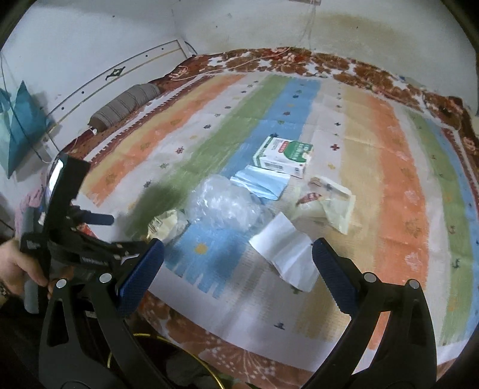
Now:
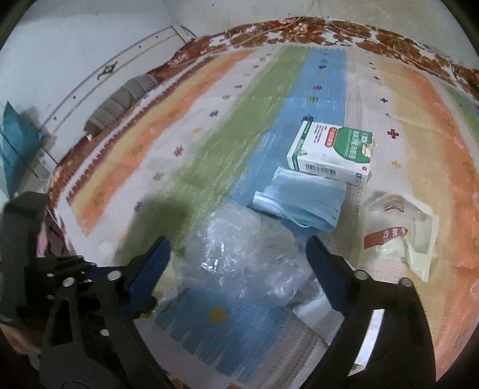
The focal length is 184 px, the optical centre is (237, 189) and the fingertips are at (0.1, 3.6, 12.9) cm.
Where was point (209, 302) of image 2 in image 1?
[197, 238]
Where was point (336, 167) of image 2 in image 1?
[283, 164]
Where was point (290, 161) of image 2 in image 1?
[255, 160]
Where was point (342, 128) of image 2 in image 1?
[293, 141]
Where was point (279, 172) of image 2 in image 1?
[248, 167]
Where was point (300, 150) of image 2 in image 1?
[262, 153]
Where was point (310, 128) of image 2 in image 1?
[271, 141]
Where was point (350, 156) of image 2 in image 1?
[293, 158]
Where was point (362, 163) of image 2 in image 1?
[300, 162]
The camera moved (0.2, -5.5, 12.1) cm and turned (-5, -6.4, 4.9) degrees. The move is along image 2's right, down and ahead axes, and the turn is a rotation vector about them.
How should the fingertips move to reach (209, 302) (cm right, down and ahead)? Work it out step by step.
In image 1: (197, 238)
Lens distortion: too large to triangulate
Depth ~ 15.6 cm
Right of the camera ~ -2.8 cm
Down from the camera ~ 11.2 cm
From the fingertips = (right, down, depth) - fingertips = (-2.8, 11.2, 15.6) - (0.1, 3.6, 12.9) = (-2.9, 7.6, 2.7) cm
Is that point where the fingertips would close? no
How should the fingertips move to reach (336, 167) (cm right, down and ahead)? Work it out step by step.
In image 1: (283, 164)
Lens distortion: too large to triangulate
Depth ~ 17.7 cm
Right of the camera ~ 10.7 cm
Down from the camera ~ -2.3 cm
From the fingertips = (right, down, depth) - fingertips = (10.7, -2.3, 17.7) - (0.1, 3.6, 12.9) = (10.6, -5.9, 4.8) cm
Is that point where the fingertips would close? no
